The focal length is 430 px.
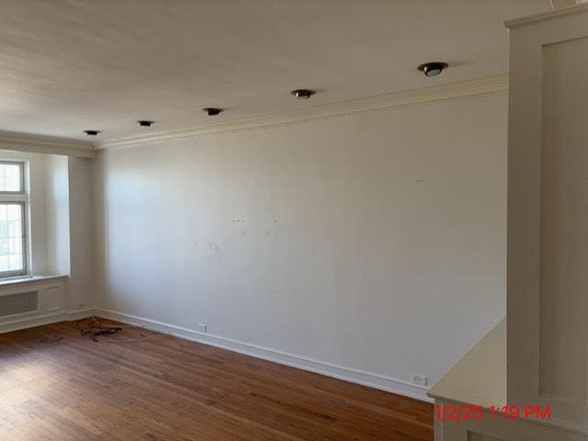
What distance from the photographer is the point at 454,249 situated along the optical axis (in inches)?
130

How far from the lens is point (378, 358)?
3.71 m

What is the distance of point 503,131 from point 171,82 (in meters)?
2.39

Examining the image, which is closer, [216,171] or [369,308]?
[369,308]

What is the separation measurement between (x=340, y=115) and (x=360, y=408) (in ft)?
8.05

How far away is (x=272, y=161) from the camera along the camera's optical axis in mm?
4277

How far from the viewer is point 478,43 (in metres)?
2.38

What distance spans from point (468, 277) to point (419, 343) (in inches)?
27.3

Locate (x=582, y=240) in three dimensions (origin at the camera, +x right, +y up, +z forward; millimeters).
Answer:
(875, -60, 1296)

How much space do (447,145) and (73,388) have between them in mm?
3795

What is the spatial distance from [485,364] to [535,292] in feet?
1.94

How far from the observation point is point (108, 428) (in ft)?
10.1

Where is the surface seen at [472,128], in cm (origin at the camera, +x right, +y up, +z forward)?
(133, 69, 319)

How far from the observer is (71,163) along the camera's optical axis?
593 cm

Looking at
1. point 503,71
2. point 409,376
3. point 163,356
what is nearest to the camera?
point 503,71

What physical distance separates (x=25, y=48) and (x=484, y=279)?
331cm

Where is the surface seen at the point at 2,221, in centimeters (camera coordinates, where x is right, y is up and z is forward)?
(-399, -2, 585)

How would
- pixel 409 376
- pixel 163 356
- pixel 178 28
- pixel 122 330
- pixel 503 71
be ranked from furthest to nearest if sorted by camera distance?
pixel 122 330
pixel 163 356
pixel 409 376
pixel 503 71
pixel 178 28

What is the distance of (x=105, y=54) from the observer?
245cm

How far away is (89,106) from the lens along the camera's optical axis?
3727 mm

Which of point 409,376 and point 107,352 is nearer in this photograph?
point 409,376

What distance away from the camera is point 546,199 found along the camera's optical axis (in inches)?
52.9
